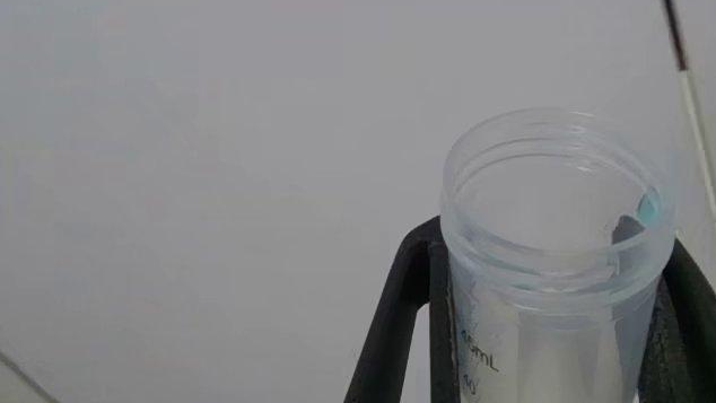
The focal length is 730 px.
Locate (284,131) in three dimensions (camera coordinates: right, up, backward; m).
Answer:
(-0.030, 0.030, -0.331)

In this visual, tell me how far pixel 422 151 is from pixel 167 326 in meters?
0.194

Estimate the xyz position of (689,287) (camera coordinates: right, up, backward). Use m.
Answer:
(0.048, -0.012, -0.099)

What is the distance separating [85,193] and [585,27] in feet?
0.813

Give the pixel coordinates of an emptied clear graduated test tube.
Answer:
(550, 345)

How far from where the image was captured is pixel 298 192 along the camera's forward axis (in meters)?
0.350

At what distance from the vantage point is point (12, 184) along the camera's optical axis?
38.4cm

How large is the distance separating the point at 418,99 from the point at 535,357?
0.213m

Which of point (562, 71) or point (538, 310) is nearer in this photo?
point (538, 310)

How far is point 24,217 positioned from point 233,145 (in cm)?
12.8

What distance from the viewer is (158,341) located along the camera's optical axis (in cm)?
43.7

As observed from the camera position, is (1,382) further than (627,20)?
Yes

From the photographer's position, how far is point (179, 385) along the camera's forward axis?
460 mm

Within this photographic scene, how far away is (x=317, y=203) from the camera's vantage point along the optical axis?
13.84 inches

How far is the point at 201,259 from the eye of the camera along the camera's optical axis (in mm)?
389

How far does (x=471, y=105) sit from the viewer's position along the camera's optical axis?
0.304 meters

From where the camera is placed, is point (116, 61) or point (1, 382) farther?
point (1, 382)

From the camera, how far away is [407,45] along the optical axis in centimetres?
29.4
